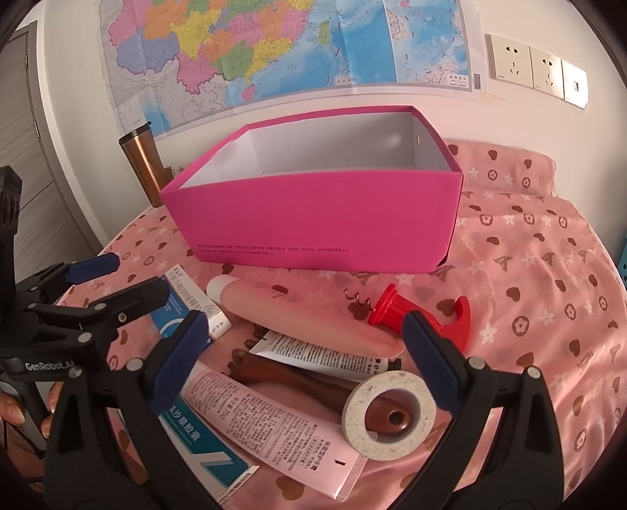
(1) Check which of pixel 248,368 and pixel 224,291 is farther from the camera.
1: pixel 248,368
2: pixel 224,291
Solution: 2: pixel 224,291
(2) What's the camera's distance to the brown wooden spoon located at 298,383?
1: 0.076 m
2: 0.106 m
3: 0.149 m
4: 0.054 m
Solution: 3: 0.149 m
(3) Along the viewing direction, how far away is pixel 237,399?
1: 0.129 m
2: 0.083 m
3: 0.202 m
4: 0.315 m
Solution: 1: 0.129 m
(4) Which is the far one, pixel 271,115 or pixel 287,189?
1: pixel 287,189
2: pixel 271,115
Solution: 2: pixel 271,115
